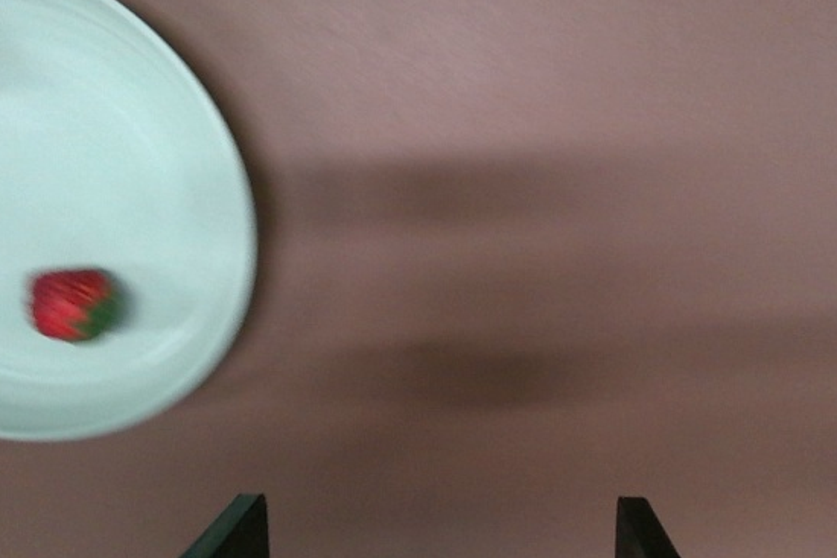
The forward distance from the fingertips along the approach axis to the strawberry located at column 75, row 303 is 8 cm.
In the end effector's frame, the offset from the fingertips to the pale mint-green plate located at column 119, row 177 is 14 cm to the left, 10 cm up and 9 cm forward.
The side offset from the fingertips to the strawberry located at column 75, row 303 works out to 16 cm to the left.
